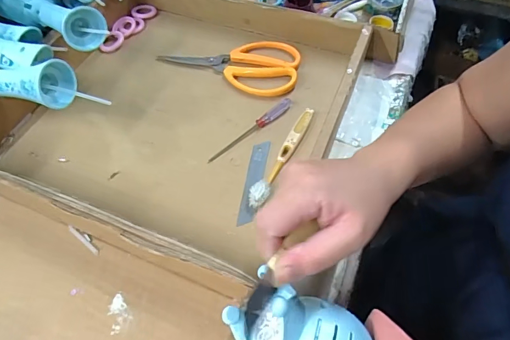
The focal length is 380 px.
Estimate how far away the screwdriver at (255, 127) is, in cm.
44.2
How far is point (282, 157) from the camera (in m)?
0.409
